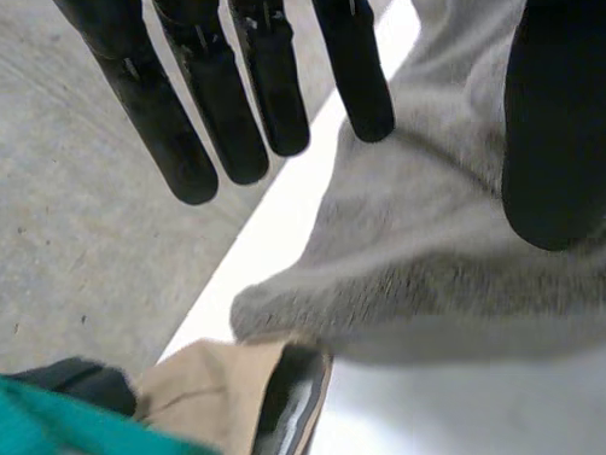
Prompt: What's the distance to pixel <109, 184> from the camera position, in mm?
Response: ~597 millimeters

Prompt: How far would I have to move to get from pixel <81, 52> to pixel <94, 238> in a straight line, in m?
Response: ~0.230 meters

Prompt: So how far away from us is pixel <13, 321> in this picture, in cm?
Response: ~54.2 centimeters

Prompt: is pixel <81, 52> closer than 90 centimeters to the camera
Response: yep

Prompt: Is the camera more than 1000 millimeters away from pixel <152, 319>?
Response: nope

